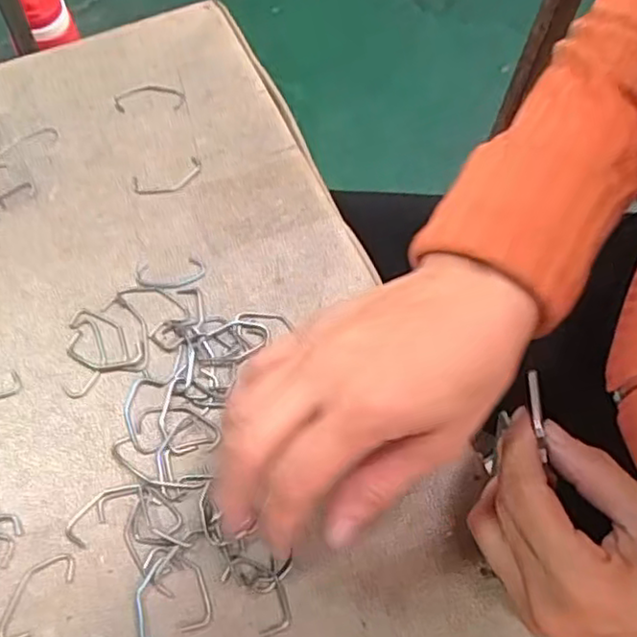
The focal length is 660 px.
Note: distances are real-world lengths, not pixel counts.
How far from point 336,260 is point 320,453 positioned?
15.9 centimetres

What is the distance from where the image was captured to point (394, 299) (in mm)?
253

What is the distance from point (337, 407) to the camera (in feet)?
0.75

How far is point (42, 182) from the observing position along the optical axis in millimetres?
383

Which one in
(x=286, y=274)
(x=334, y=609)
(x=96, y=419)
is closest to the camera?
(x=334, y=609)

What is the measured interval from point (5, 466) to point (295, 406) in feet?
0.53

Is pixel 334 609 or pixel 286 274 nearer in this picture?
pixel 334 609

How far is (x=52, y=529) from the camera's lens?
29.4 centimetres

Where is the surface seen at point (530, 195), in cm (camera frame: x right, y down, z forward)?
(7.9, -4.4, 25.6)

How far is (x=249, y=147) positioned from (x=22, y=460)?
0.716ft

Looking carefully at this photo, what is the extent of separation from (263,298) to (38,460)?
13.8 centimetres

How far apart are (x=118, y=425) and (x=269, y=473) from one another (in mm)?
114

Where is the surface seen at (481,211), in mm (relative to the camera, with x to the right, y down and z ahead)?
(61, -39, 259)

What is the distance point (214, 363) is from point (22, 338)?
10.0cm

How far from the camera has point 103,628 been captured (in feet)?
0.90

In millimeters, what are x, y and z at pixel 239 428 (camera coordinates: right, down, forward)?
(-31, 43, 249)

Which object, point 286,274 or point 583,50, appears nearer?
point 583,50

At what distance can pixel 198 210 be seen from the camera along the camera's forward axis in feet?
1.24

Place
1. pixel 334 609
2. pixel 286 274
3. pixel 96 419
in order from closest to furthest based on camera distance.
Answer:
pixel 334 609
pixel 96 419
pixel 286 274

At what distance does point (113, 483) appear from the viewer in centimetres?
30.4

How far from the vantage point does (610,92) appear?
0.899 feet

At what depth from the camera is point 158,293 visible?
35.2cm
